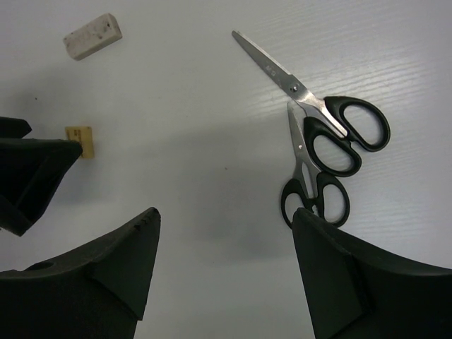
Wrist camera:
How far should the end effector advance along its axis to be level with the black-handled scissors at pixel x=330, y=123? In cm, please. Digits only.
9.8
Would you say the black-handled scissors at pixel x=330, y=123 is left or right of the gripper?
right
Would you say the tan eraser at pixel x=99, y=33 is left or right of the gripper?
left
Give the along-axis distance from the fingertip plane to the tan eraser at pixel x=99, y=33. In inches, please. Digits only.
7.1
